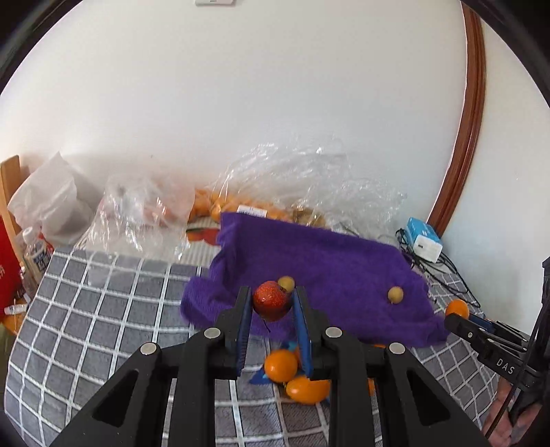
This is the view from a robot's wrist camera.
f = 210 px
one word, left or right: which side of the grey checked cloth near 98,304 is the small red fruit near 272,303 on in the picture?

right

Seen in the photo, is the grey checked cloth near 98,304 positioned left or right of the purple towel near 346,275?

left

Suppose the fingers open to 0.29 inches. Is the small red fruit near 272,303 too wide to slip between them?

yes

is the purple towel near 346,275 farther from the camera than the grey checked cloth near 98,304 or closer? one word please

farther

